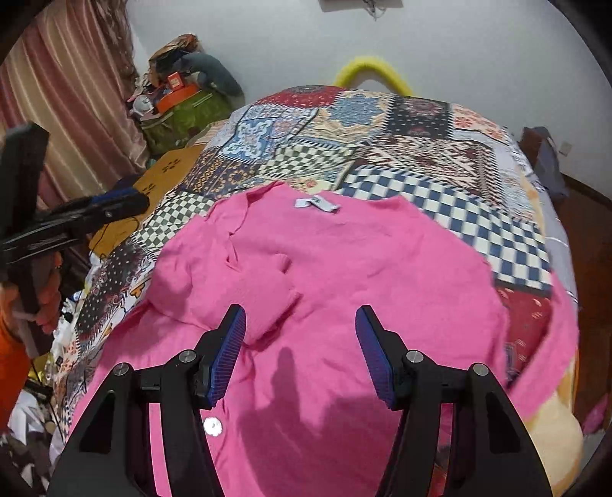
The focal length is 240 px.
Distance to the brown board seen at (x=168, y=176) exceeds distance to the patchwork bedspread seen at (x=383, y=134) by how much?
0.253 m
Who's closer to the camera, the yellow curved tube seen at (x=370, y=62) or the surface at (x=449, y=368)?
the surface at (x=449, y=368)
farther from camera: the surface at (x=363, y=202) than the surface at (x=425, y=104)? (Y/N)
N
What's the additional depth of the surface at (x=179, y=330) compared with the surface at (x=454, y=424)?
0.145 m
